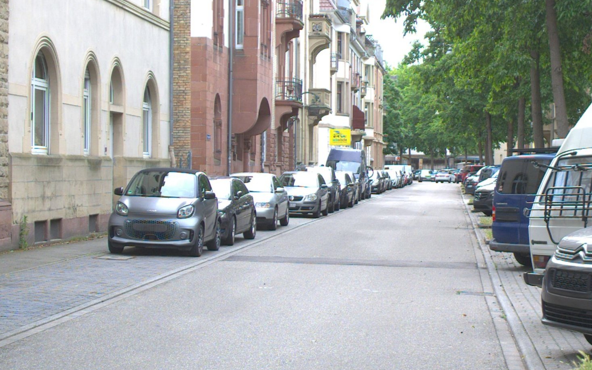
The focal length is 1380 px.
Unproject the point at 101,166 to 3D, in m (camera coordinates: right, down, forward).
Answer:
(-4.07, -0.39, 28.93)

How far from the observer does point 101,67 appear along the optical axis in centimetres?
2967

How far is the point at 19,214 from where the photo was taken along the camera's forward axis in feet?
77.3

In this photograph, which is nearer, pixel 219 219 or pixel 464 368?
pixel 464 368

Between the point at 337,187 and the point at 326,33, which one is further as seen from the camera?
the point at 326,33

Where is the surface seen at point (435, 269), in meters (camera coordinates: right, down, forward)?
(2.35, 1.41, 23.31)

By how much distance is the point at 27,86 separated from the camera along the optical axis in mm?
24229

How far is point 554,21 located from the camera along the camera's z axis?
111ft

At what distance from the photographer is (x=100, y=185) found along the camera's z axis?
28.9 metres

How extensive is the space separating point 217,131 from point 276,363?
31728mm

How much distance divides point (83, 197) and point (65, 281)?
29.4 ft

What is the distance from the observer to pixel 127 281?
63.6 ft

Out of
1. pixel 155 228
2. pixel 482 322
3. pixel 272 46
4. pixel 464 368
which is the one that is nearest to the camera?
pixel 464 368

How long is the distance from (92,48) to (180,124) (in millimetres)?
9136

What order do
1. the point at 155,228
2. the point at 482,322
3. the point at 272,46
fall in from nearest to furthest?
the point at 482,322 < the point at 155,228 < the point at 272,46

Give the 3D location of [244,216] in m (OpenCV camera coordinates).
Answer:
(-1.05, 0.63, 28.36)

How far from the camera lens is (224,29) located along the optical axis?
43.9 m

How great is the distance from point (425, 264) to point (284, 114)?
26661mm

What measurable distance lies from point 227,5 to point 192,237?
2206 centimetres

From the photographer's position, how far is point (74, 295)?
17.0 m

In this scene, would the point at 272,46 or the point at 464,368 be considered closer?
the point at 464,368

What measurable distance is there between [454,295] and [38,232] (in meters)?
8.64

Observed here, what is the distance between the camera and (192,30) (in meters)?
43.2
